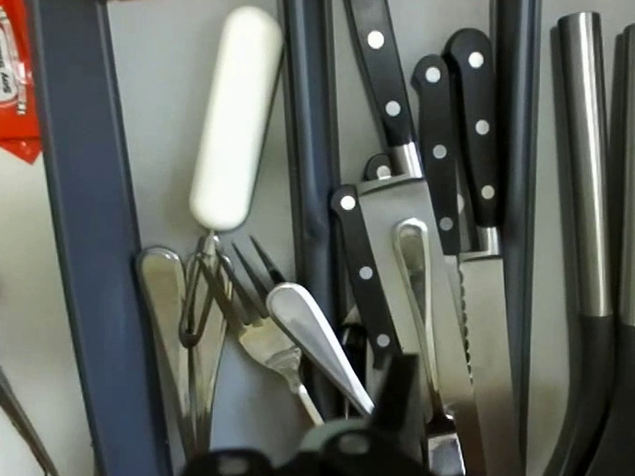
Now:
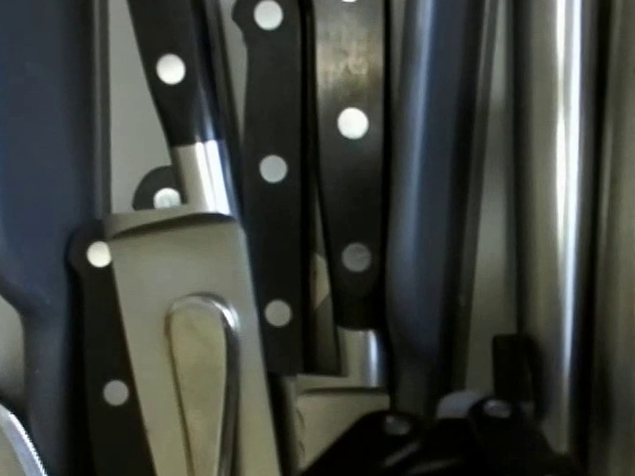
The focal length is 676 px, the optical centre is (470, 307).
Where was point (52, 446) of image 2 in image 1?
[325, 304]
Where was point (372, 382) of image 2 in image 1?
[496, 252]
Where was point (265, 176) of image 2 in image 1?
[436, 155]
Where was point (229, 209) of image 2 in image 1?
[421, 174]
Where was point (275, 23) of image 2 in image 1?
[436, 78]
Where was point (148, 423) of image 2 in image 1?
[385, 287]
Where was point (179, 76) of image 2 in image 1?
[397, 112]
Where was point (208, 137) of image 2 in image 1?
[409, 140]
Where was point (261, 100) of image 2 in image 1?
[432, 118]
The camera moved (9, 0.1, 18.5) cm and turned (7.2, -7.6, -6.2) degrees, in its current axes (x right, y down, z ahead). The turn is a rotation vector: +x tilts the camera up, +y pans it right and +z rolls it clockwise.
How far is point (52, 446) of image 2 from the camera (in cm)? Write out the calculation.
Match in image 1: (325, 304)
Lens distortion: small
Corrected for the turn = (325, 304) rotated by (-7.2, 7.6, 6.2) degrees = (413, 378)
Parallax in x = 413 - 52 = 361 px
Pixels from centre = 413 - 470 = -57 px
Depth = (focal length * move right - pixels from centre * move ahead) / parallax = (676 * 9 - (-57) * 18.5) / 361 = (6084 - (-1054.5)) / 361 = 7138.5 / 361 = 19.8 cm
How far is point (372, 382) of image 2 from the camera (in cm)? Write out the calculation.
Match in image 1: (496, 252)
Lens distortion: small
Corrected for the turn = (496, 252) rotated by (-7.2, 7.6, 6.2) degrees = (588, 345)
Parallax in x = 588 - 372 = 216 px
Pixels from centre = 588 - 470 = 118 px
Depth = (focal length * move right - pixels from centre * move ahead) / parallax = (676 * 9 - 118 * 18.5) / 216 = (6084 - 2183) / 216 = 3901 / 216 = 18.1 cm
